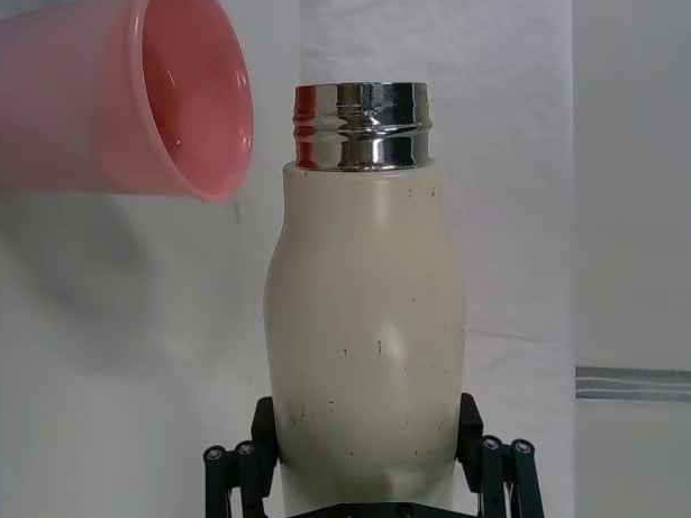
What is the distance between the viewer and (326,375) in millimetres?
131

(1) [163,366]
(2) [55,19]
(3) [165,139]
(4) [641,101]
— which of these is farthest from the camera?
(4) [641,101]

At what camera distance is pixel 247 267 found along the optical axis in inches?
14.13

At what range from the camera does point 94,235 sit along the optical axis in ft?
0.674

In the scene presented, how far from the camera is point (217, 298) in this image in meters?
0.311

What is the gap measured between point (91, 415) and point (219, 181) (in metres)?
0.129

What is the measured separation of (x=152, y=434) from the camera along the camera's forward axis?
23.7cm

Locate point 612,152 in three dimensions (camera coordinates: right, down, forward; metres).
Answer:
(0.428, -0.171, 0.702)

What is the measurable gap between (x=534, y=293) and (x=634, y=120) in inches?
15.75

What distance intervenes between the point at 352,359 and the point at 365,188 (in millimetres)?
49

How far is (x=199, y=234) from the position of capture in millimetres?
291

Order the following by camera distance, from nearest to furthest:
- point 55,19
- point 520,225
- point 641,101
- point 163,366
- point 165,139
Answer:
1. point 55,19
2. point 165,139
3. point 163,366
4. point 520,225
5. point 641,101

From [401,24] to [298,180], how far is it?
498mm

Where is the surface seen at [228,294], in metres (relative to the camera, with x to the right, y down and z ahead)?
(-0.086, 0.027, 0.328)

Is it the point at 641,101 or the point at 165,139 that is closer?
the point at 165,139

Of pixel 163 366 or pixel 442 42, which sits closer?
pixel 163 366

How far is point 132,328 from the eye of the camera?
0.743 ft

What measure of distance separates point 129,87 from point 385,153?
0.214 feet

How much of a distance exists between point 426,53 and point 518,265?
276mm

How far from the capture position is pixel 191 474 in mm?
271

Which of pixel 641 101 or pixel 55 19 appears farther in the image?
pixel 641 101

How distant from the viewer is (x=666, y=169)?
68.5 cm

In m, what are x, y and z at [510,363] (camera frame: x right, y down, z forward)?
(0.193, 0.122, 0.512)
